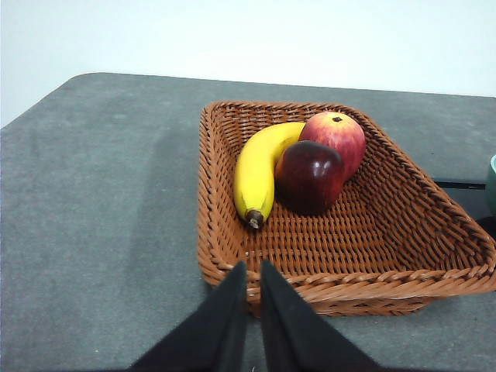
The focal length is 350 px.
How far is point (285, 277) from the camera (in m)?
0.196
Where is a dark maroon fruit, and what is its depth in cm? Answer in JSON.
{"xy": [310, 177], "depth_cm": 30.3}
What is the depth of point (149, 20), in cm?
64.8
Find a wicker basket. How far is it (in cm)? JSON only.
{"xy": [403, 233], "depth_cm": 29.6}
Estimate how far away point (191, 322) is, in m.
0.082
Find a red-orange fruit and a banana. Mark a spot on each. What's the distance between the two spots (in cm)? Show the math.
Red-orange fruit: pixel (335, 136), depth ~ 34.3 cm
Banana: pixel (256, 174), depth ~ 31.3 cm
Gap across the image ~ 8.6 cm
Depth gap = 34.3 - 31.3 = 3.0 cm
Total distance = sqrt(gap across the image**2 + depth gap**2) = sqrt(8.6**2 + 3.0**2) = 9.1 cm
